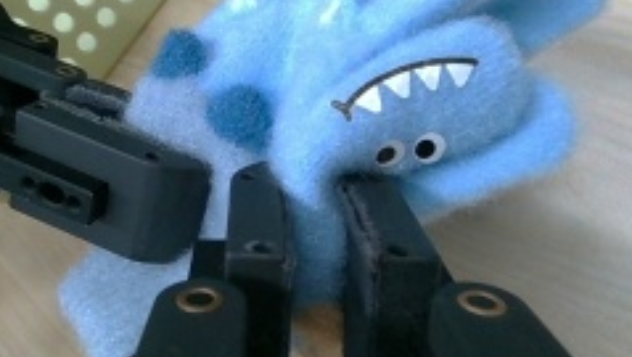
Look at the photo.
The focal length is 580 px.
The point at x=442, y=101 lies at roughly 3.4 in from the camera.
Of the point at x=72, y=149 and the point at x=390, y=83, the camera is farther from the point at x=72, y=149.
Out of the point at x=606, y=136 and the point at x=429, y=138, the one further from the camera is the point at x=606, y=136.
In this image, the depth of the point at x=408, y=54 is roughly 3.3 in.
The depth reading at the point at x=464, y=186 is 3.9 in.
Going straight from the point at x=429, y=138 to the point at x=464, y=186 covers 0.5 in.
